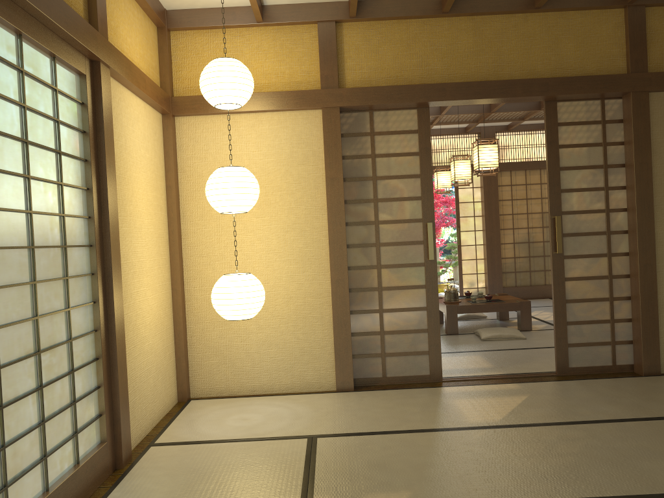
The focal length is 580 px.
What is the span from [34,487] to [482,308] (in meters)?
5.33

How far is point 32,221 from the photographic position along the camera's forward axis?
2.44 metres

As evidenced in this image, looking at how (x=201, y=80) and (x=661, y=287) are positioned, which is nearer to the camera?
(x=201, y=80)

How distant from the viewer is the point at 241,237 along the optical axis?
4548mm

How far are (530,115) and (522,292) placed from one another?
3027 millimetres

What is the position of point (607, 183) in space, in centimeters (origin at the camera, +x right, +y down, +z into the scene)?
(224, -54, 468)

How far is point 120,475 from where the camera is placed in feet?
10.0

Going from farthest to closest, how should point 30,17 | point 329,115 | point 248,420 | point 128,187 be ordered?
point 329,115, point 248,420, point 128,187, point 30,17

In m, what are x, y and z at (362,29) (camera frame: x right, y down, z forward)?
(0.24, -1.73, 4.53)

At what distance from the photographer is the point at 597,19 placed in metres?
4.53

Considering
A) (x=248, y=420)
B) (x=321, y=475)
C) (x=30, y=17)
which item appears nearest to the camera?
(x=30, y=17)

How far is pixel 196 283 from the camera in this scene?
179 inches

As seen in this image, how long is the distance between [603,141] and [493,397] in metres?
2.26

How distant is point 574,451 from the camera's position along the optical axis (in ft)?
10.00

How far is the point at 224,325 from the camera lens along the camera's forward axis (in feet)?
15.0

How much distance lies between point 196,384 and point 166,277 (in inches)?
35.8

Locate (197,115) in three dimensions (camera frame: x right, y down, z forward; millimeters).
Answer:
(-1061, -1051, 4534)

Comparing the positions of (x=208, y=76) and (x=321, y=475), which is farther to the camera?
(x=208, y=76)

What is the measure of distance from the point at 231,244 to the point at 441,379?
203 cm

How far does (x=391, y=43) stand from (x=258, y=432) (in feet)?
10.1

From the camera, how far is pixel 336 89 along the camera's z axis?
4465mm

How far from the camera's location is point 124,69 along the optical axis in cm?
345

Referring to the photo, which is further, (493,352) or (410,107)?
(493,352)
